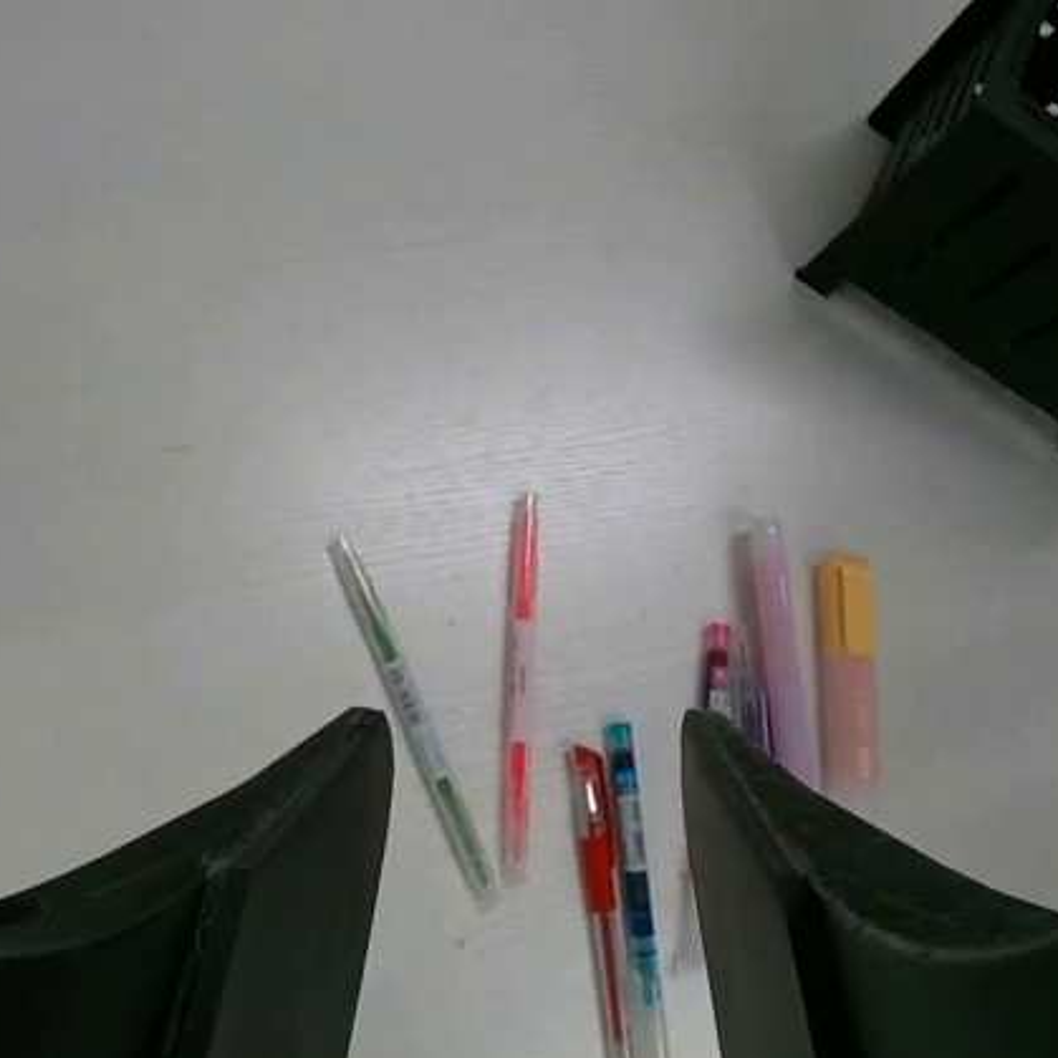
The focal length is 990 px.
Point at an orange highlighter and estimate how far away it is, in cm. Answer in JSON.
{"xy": [847, 670], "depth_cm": 42.5}
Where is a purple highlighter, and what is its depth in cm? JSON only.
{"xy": [781, 645], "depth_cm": 41.5}
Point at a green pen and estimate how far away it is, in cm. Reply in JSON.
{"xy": [410, 715], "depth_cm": 37.4}
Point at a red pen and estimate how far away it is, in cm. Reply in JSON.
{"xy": [602, 922], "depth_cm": 38.6}
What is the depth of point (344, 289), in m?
0.397
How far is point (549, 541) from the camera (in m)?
0.406
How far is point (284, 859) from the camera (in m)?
0.095
